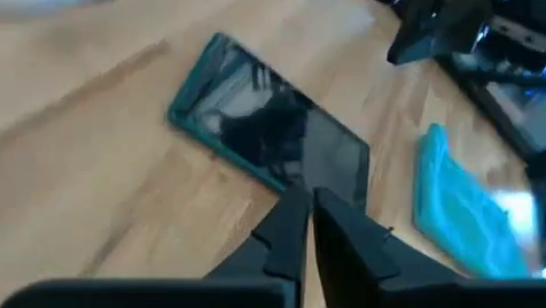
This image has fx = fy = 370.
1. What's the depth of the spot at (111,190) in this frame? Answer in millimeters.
202 mm
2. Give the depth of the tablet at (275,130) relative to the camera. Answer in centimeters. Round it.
29 cm
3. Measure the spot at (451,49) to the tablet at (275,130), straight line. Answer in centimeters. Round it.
16 cm
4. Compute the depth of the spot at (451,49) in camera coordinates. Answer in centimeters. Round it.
30 cm
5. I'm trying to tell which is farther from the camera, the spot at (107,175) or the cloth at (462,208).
the cloth at (462,208)
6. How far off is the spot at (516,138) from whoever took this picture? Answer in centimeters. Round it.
66 cm
